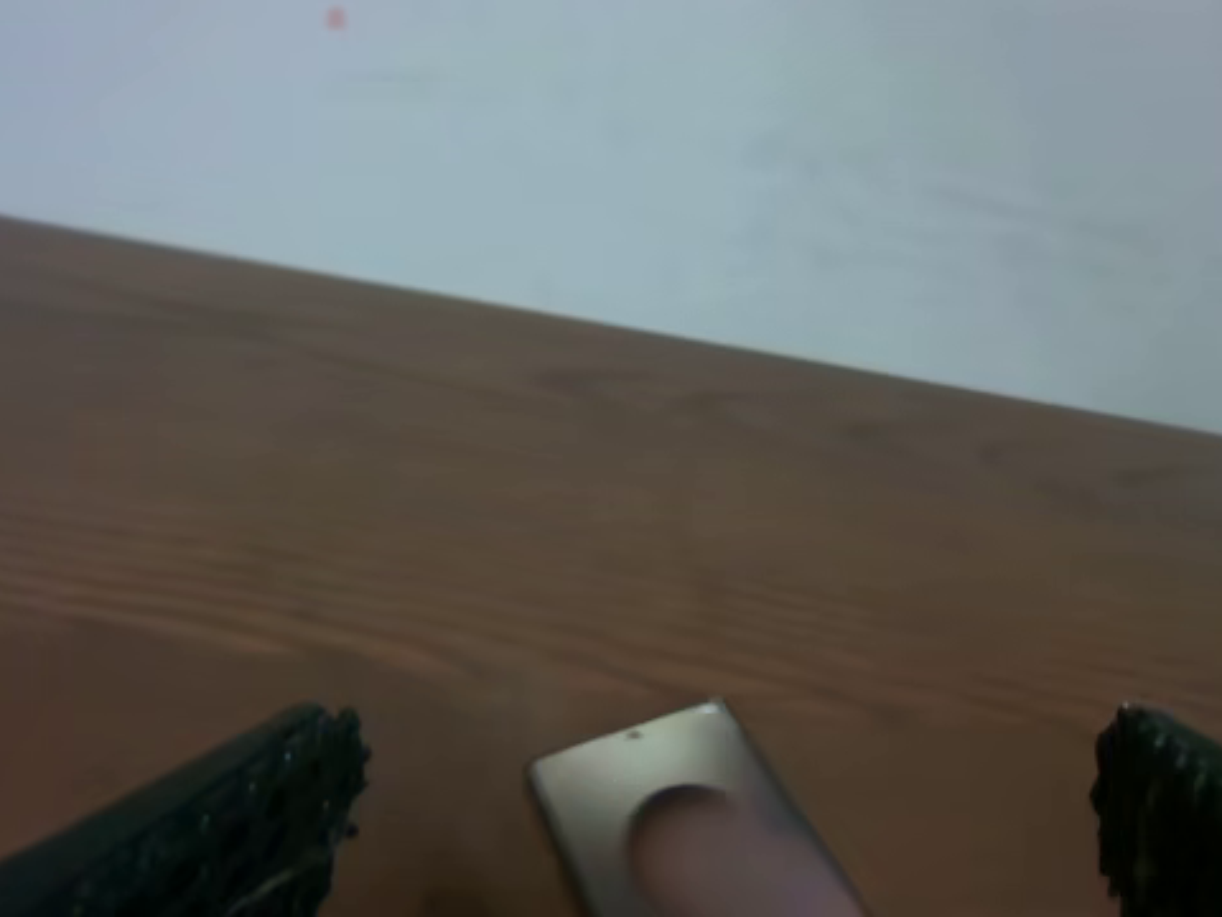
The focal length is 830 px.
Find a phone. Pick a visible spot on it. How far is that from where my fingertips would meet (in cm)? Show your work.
Where the fingertips would meet: at (724, 751), depth ≈ 9.5 cm
Phone: at (683, 836), depth ≈ 25.9 cm
Forward = object depth − fingertip depth = 25.9 − 9.5 = 16.4 cm
Right of the fingertips ≈ -1.5 cm
Down from the fingertips ≈ 8.5 cm
Distance = √(forward² + right² + down²) = √(16.4² + (-1.5)² + 8.5²) = 18.5 cm
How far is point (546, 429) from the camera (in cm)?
46.5
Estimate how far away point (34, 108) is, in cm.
51.4
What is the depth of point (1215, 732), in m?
0.371
